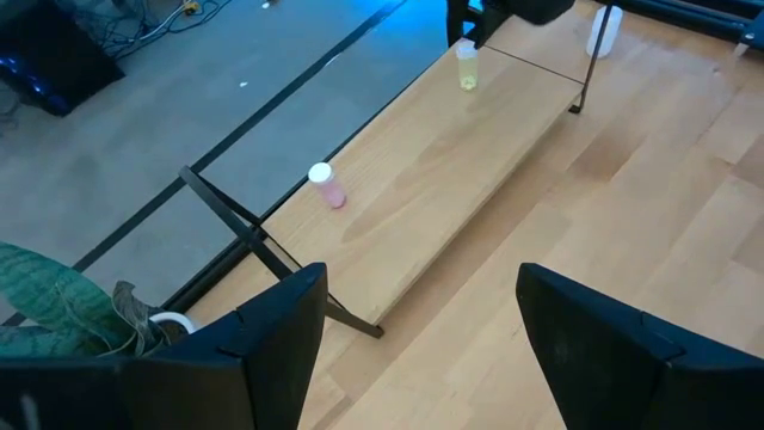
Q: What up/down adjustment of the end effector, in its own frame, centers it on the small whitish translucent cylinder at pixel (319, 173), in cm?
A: down by 4.5
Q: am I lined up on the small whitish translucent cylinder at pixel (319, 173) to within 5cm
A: no
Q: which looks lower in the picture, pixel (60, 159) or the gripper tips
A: the gripper tips
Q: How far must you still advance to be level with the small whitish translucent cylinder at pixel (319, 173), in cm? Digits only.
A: 32.6
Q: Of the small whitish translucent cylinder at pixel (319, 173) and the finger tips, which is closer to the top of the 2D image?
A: the small whitish translucent cylinder at pixel (319, 173)
